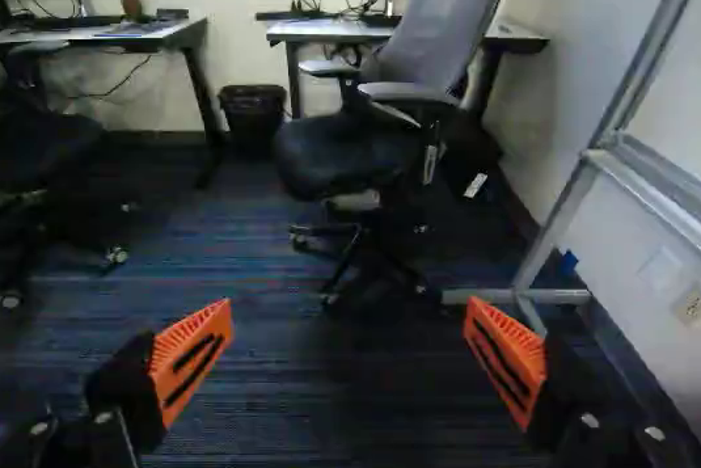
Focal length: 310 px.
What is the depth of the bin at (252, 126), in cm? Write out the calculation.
Physical span ≈ 42.9 cm
Edges: (252, 85), (252, 157)
Span in the image = 157 - 85 = 72 px
Depth = focal length * physical span / span in the image = 310 * 42.9 / 72 = 184.7 cm
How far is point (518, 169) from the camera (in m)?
1.618
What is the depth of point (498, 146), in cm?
168.4
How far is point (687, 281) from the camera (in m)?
0.808
